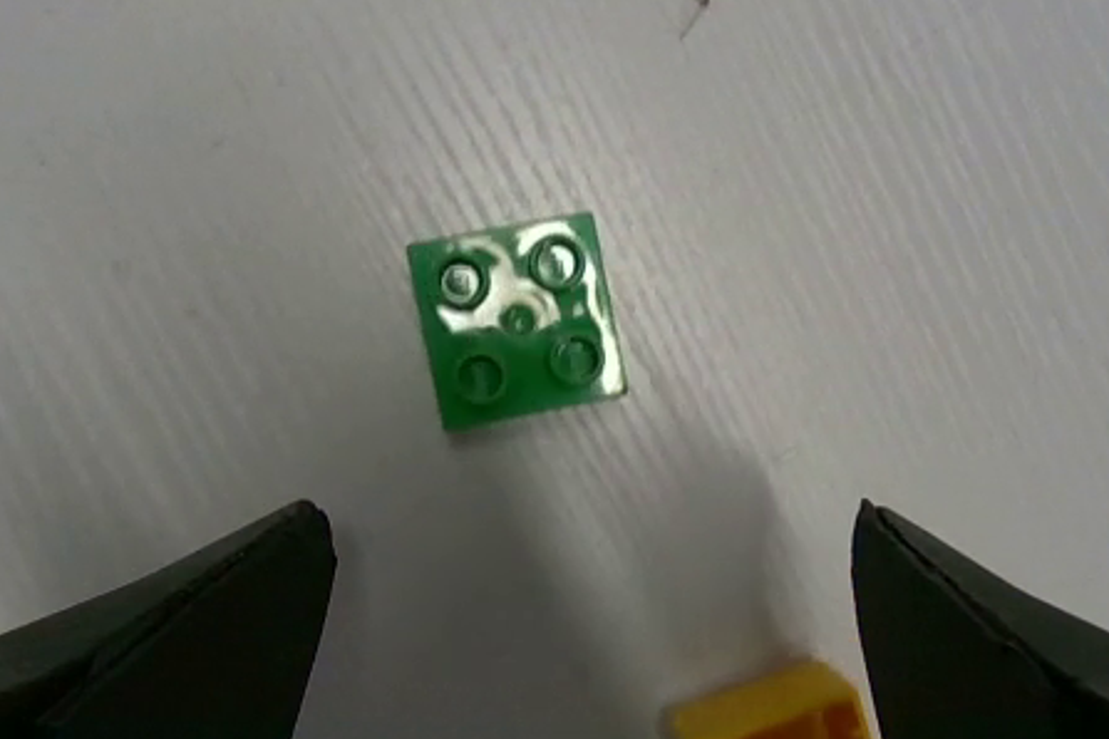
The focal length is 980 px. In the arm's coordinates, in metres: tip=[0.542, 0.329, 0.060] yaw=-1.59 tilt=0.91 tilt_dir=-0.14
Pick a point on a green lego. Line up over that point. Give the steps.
Green lego: pixel (517, 311)
Spot straight below the gripper: (570, 509)
Offset right in the picture ≈ -0.011 m
Offset up in the picture ≈ 0.035 m
Picture right, in the arm's axes = (cos(yaw), sin(yaw)) = (cos(-1.59), sin(-1.59)) = (-0.019, -1.000)
Picture up, in the arm's axes = (-sin(yaw), cos(yaw)) = (1.000, -0.019)
Move = offset right × picture right + offset up × picture up = -0.011 × (-0.019, -1.000) + 0.035 × (1.000, -0.019) = (0.035, 0.010) m
New position = tip + move = (0.542, 0.329) + (0.035, 0.010) = (0.577, 0.339) m
Distance to move = √(0.035² + 0.010²) = 0.036 m
Lined up to begin with (within 0.02 m)? 0.036 ≥ 0.02, so no
